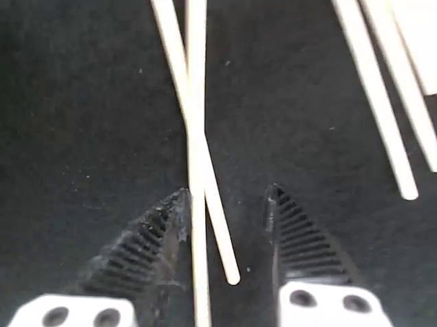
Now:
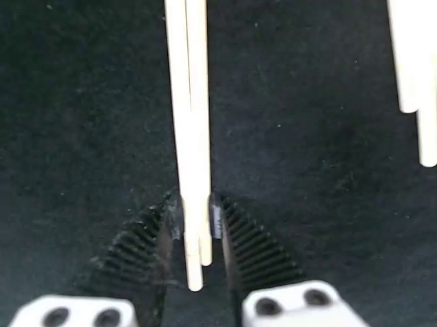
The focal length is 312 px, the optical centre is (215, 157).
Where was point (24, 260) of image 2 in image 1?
hidden
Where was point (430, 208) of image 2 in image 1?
out of view
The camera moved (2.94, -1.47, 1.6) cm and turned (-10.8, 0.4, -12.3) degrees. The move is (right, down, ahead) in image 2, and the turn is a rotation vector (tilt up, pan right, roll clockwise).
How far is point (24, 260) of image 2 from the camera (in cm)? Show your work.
In image 1: hidden, so can't triangulate
Depth by eye ≈ 12.8 cm
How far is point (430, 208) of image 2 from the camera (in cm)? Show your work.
In image 1: out of view, so can't triangulate
Depth by eye ≈ 12.9 cm
